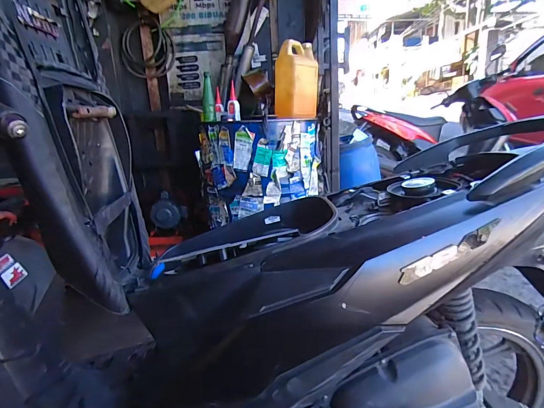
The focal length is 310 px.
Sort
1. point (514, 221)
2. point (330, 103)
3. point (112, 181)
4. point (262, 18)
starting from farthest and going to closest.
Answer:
1. point (262, 18)
2. point (330, 103)
3. point (112, 181)
4. point (514, 221)

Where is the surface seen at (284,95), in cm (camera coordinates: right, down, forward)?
(5.1, -44.2, 127.0)

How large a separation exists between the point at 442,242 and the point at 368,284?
11.7cm

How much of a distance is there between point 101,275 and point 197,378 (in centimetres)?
21.8

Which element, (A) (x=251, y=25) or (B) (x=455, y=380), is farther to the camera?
(A) (x=251, y=25)

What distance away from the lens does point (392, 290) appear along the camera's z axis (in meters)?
0.417

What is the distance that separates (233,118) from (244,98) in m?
0.338

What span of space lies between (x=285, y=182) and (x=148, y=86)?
102.0 cm

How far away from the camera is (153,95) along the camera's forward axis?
5.701 feet

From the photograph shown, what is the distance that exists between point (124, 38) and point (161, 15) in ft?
0.739

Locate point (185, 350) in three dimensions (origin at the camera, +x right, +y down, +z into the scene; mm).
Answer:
(-140, 238, 504)

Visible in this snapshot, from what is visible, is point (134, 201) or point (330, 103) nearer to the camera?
point (134, 201)

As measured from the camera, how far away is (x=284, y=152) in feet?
4.172

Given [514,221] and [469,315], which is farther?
[469,315]

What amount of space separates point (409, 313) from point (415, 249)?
88 mm

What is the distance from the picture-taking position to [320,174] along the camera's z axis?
5.263 ft

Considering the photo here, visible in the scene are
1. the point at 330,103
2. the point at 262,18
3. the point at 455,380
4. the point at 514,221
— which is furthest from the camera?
the point at 262,18

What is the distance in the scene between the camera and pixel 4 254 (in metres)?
0.650

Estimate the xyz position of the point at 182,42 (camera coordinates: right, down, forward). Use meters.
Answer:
(-0.482, -0.873, 1.680)

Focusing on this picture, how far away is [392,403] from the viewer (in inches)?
18.12

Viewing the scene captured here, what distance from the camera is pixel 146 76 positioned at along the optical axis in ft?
5.615

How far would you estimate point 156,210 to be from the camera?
1565mm

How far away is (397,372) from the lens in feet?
1.568
